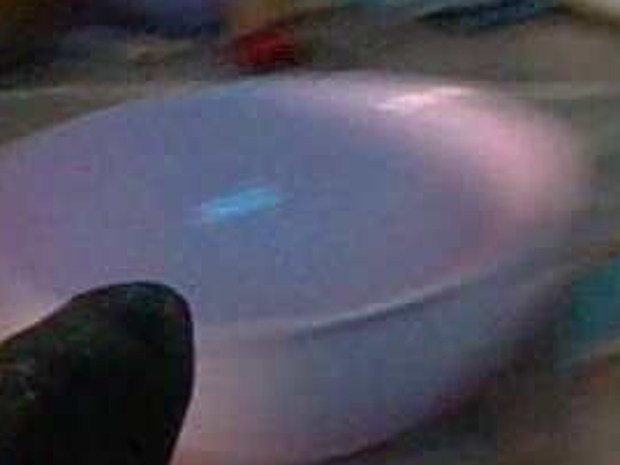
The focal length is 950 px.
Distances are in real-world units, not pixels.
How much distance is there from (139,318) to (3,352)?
1.5 cm

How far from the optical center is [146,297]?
97mm

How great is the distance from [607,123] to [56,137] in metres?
0.225

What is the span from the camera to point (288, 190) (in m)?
0.270

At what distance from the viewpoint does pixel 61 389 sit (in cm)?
7.7

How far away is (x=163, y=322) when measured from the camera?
0.317 feet

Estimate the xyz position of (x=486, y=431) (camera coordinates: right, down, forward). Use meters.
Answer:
(0.041, 0.047, 0.213)

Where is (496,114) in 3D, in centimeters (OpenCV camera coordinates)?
(4.9, -3.1, 24.5)

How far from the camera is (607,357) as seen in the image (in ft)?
0.759

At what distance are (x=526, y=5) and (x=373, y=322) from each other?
39.9 centimetres

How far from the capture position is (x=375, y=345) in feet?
0.610

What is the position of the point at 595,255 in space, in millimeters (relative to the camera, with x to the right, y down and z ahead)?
(86, 7, 273)

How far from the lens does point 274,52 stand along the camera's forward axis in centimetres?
50.2

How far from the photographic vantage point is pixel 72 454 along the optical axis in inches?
2.95

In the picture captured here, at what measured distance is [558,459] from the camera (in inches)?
7.96
